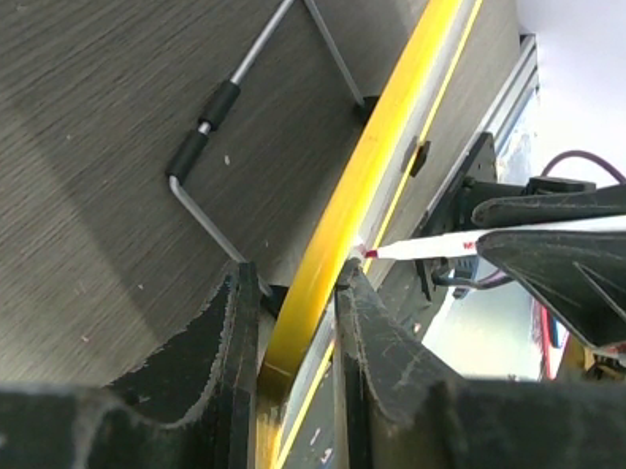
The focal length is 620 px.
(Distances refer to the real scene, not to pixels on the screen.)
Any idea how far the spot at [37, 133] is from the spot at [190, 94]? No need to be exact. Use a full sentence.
Measured point to point, the spot at [37, 133] and the spot at [190, 94] are 8 cm apart.

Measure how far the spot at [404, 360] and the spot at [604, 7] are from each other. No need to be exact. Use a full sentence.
The spot at [404, 360] and the spot at [604, 7] are 74 cm apart.

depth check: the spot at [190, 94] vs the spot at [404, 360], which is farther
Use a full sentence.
Out of the spot at [190, 94] and the spot at [404, 360], the one further from the camera is the spot at [190, 94].

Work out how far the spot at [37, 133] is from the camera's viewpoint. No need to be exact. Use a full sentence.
The distance between the lens and the spot at [37, 133] is 23 cm.

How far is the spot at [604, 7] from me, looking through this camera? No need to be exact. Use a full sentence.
The picture puts the spot at [604, 7] at a depth of 69 cm.

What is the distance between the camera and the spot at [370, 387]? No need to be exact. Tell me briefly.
The spot at [370, 387] is at a depth of 7 cm.

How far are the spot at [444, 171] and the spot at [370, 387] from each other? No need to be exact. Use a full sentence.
In the real scene, the spot at [444, 171] and the spot at [370, 387] are separated by 52 cm, point to point.

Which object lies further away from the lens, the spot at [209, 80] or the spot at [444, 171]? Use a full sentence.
Comparing the spot at [209, 80] with the spot at [444, 171], the object at greater depth is the spot at [444, 171].

